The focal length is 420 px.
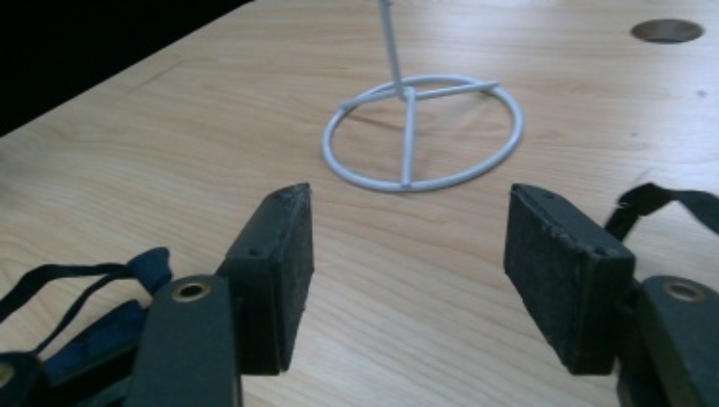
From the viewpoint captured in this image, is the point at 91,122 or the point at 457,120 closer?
the point at 457,120

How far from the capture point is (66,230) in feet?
0.952

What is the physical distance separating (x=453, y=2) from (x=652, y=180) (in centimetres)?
33.4

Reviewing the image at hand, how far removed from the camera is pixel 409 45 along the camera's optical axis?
0.397 metres

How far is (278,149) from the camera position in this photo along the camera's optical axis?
307 millimetres

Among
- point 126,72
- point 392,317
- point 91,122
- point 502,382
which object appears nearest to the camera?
point 502,382

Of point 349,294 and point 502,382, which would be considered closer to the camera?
point 502,382

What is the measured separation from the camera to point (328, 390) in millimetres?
168

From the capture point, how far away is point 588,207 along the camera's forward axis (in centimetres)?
20.7

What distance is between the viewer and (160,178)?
31.2 centimetres

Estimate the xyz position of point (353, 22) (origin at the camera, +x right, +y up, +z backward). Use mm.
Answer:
(-6, 209, -477)

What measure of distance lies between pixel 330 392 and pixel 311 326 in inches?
1.27

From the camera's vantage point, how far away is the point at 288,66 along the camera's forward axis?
0.420m

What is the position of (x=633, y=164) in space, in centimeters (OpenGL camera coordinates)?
(15.0, 2.1, -22.2)

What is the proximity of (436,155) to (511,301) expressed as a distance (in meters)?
0.114

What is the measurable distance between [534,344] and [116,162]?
334mm

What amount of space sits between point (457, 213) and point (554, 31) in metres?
0.239

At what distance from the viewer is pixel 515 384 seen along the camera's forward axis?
0.154m

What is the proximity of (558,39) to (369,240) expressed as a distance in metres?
0.260

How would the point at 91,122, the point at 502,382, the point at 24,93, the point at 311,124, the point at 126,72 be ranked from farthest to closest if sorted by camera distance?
the point at 24,93 → the point at 126,72 → the point at 91,122 → the point at 311,124 → the point at 502,382

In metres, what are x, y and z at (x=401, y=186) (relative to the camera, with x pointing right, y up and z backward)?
(0.025, 0.010, -0.240)

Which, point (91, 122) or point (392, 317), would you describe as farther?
point (91, 122)

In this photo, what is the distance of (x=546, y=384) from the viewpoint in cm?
15.1
